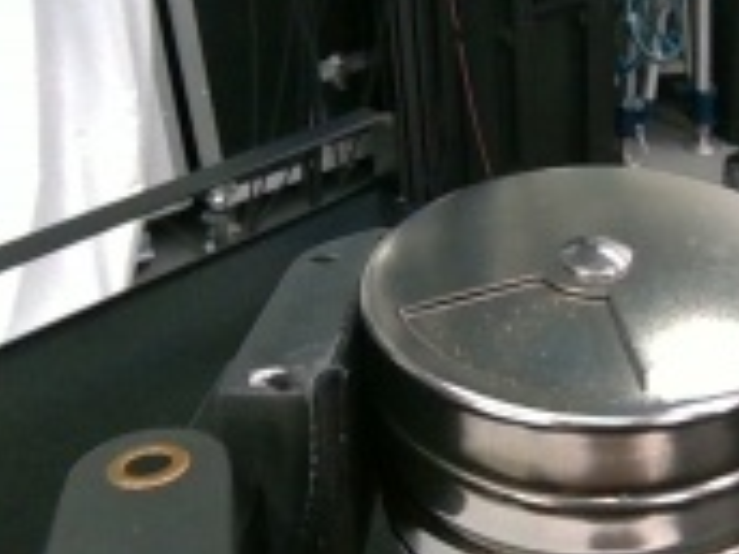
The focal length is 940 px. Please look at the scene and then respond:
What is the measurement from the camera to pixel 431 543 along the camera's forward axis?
80mm

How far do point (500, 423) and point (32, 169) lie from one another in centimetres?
173.8

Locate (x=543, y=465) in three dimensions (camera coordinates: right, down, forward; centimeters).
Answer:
(1.3, 1.4, 6.9)

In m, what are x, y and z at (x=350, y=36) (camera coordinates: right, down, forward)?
(-0.034, -0.514, 2.001)

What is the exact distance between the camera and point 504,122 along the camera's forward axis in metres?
1.91

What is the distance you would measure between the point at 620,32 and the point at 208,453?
221.1 centimetres

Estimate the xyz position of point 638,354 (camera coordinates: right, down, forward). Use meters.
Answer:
(0.022, 0.006, 0.073)

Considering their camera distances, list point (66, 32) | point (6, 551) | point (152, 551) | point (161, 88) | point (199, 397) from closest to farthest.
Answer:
point (152, 551)
point (6, 551)
point (199, 397)
point (66, 32)
point (161, 88)

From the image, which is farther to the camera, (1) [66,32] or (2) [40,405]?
(1) [66,32]

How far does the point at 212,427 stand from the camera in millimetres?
75

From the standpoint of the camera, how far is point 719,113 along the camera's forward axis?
7.598 ft

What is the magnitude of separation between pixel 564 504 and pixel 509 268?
24mm

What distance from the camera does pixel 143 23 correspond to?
1745 millimetres

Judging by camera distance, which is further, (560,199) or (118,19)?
(118,19)

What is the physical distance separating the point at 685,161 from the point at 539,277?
2.32m

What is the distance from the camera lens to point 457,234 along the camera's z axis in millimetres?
92

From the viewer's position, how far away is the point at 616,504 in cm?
6.9

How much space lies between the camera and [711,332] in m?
0.07

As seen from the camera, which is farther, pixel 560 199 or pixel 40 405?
pixel 40 405

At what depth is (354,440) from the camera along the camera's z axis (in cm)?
8.3

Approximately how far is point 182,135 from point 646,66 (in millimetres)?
1083

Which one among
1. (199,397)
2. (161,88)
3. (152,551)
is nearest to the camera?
(152,551)

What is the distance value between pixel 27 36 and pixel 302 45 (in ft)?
1.87
